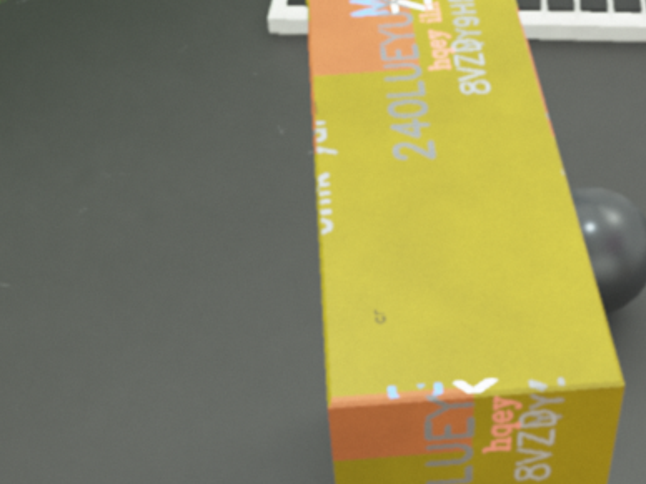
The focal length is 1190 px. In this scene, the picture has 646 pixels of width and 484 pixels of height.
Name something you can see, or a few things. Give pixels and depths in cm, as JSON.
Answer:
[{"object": "box", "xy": [453, 316], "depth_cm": 26.0}]

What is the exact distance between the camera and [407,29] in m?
0.340

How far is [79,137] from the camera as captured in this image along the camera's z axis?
64.7 cm

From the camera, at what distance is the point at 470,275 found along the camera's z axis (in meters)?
0.268

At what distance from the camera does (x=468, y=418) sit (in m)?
0.249

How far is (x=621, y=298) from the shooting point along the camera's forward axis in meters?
0.503

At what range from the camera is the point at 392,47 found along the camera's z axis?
0.334 m

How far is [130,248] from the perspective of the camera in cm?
58.2

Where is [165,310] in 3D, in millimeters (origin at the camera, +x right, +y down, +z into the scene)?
(-72, 31, 551)

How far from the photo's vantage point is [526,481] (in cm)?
26.6
